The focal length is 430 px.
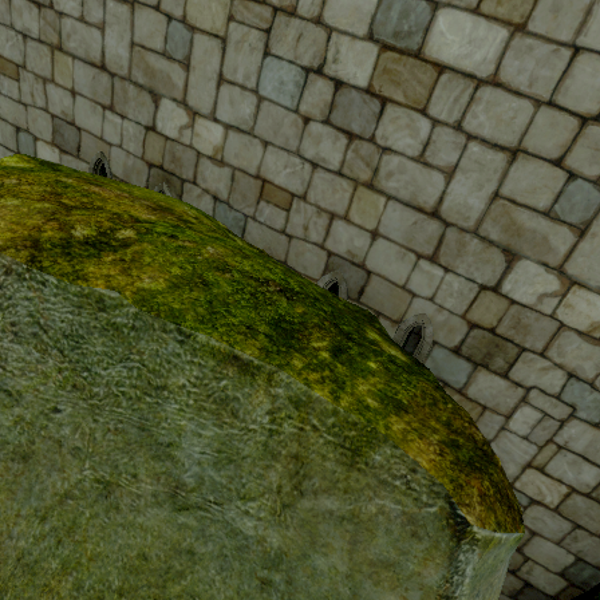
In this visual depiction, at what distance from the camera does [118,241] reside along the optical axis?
2.11m

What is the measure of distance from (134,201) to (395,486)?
234 centimetres

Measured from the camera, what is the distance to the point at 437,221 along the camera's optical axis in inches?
148

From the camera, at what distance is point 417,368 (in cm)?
214

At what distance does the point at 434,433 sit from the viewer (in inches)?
63.3

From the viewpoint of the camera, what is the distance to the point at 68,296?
181cm

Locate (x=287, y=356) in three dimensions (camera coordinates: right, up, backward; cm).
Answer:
(-5, -24, -177)

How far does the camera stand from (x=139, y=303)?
1.81 meters

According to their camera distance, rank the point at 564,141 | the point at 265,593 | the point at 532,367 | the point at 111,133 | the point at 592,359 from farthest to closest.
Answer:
the point at 111,133 → the point at 532,367 → the point at 592,359 → the point at 564,141 → the point at 265,593

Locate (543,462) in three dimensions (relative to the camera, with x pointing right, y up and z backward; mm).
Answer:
(2375, -1595, -3933)

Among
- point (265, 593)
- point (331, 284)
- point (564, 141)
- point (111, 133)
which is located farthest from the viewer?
point (111, 133)

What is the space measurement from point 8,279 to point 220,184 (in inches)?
123

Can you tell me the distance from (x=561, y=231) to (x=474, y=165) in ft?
2.82

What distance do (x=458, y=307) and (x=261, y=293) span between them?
8.02 feet

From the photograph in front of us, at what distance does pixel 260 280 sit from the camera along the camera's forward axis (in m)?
2.15

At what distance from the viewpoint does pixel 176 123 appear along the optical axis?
4.74m

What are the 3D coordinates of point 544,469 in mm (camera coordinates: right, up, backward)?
(2395, -1664, -3938)

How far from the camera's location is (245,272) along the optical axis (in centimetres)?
217

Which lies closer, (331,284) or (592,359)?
(592,359)

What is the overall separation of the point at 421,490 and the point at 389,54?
3.40 metres

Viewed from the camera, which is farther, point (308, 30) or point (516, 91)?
point (308, 30)

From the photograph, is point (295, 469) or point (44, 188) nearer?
point (295, 469)

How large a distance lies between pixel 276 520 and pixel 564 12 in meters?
3.62
